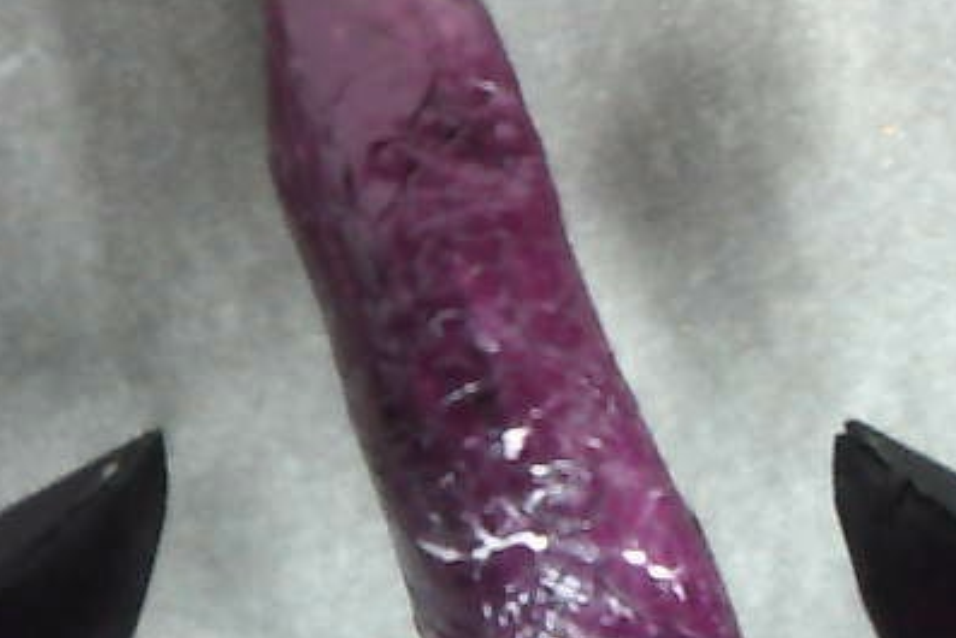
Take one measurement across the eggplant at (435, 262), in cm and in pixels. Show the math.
Real size ≈ 3.2 cm
Opposite edges: (320, 309), (559, 212)
Apparent size = √((559 − 320)² + (309 − 212)²) = 258 px
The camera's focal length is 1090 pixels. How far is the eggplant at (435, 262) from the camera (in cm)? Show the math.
Distance = focal length × real size ÷ apparent size = 1090 × 3.2 ÷ 258 = 13.5 cm
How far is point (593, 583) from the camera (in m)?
0.121
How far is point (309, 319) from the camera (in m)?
0.165
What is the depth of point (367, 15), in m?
0.134
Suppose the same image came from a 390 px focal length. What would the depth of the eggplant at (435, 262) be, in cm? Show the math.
Distance = focal length × real size ÷ apparent size = 390 × 3.2 ÷ 258 = 4.8 cm
